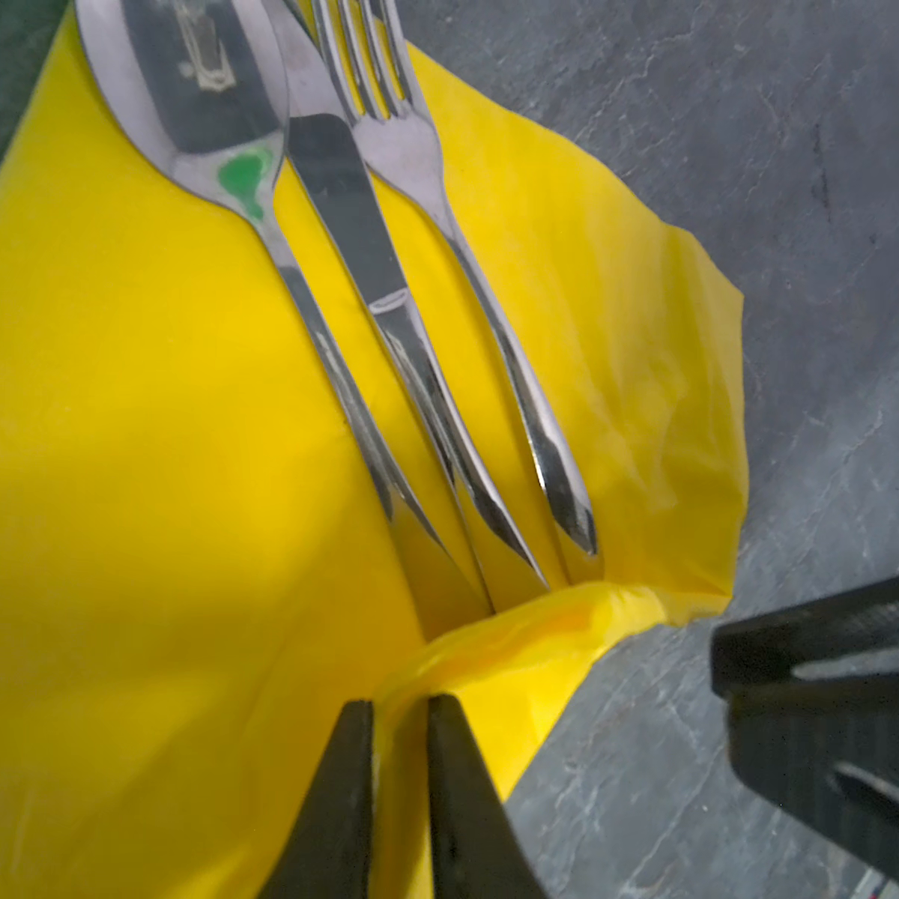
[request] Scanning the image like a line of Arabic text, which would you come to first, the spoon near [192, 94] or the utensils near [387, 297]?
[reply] The utensils.
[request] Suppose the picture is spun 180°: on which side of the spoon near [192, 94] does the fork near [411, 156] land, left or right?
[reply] Left.
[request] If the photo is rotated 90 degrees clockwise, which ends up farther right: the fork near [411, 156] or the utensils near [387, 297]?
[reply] The fork.
